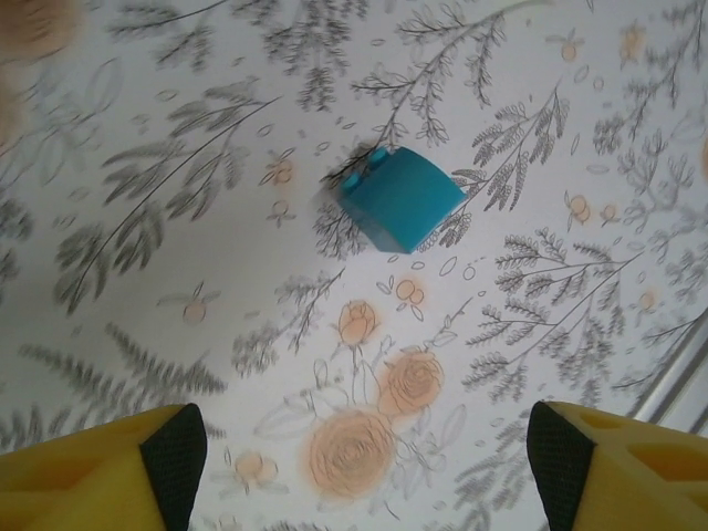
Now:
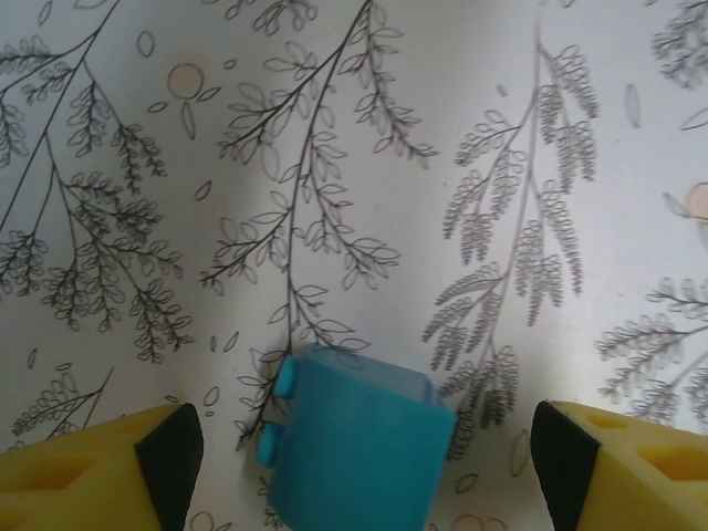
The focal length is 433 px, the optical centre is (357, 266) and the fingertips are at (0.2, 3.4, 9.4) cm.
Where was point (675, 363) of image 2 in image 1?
[530, 266]
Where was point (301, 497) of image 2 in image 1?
[378, 200]
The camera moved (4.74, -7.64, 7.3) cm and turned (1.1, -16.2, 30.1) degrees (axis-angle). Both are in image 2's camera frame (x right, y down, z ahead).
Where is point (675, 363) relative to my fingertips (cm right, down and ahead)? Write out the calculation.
Match in image 1: (530, 266)
Lens distortion: small
Corrected for the turn = (530, 266) rotated by (-1.1, 16.2, -30.1) degrees = (661, 138)
Shift in y = 138 - 363 = -225 px
Pixels from centre = 138 - 266 = -128 px
Depth = (focal length * move down - pixels from centre * move ahead) / shift = (433 * (-7.64) - (-128) * 7.3) / (-225) = (-3308.12 - (-934.4)) / (-225) = -2373.72 / (-225) = 10.5 cm
Right of the camera = (x - centre x) * depth / focal length = (675 - 357) * 10.5 / 433 = 7.7 cm
Down from the camera = (y - centre y) * depth / focal length = (363 - 266) * 10.5 / 433 = 2.4 cm
Offset = (right, down, depth) - fingertips = (7.7, 2.4, 10.5) - (0.2, 3.4, 9.4) = (7.5, -1.0, 1.1) cm
Would closing now pinch that exact spot? no
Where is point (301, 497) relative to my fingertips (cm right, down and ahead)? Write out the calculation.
Match in image 1: (378, 200)
Lens distortion: small
Corrected for the turn = (378, 200) rotated by (-1.1, 16.2, -30.1) degrees = (463, 171)
Shift in y = 171 - 497 = -326 px
Pixels from centre = 171 - 266 = -95 px
Depth = (focal length * move down - pixels from centre * move ahead) / shift = (433 * (-7.64) - (-95) * 7.3) / (-326) = (-3308.12 - (-693.5)) / (-326) = -2614.62 / (-326) = 8.0 cm
Right of the camera = (x - centre x) * depth / focal length = (301 - 357) * 8.0 / 433 = -1.0 cm
Down from the camera = (y - centre y) * depth / focal length = (497 - 266) * 8.0 / 433 = 4.3 cm
Offset = (right, down, depth) - fingertips = (-1.0, 4.3, 8.0) - (0.2, 3.4, 9.4) = (-1.2, 0.9, -1.4) cm
Would closing now pinch that exact spot? yes
